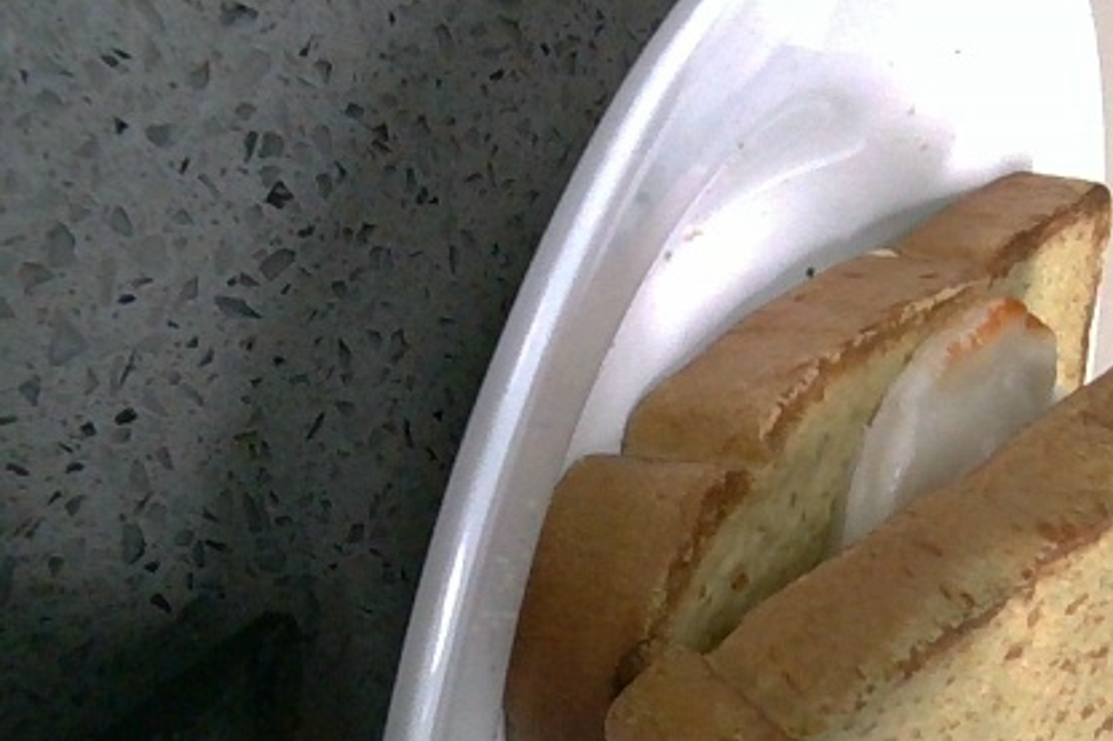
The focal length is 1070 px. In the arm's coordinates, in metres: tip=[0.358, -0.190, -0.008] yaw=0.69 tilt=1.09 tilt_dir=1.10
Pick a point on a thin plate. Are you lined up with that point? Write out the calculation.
Thin plate: at (884, 46)
Spot straight below the gripper: (726, 688)
Error right in the picture: about 0.057 m
Error up in the picture: about 0.070 m
Picture right, in the arm's axes = (cos(yaw), sin(yaw)) = (cos(0.69), sin(0.69)) = (0.771, 0.637)
Picture up, in the arm's axes = (-sin(yaw), cos(yaw)) = (-0.637, 0.771)
Move = error right * picture right + error up * picture up = 0.057 * (0.771, 0.637) + 0.070 * (-0.637, 0.771) = (-0.001, 0.090) m
Target = tip + move = (0.358, -0.190) + (-0.001, 0.090) = (0.357, -0.100) m
Distance to move = sqrt((-0.001)^2 + 0.090^2) = 0.090 m
Lined up (within 0.02 m)? 0.090 >= 0.02, so no
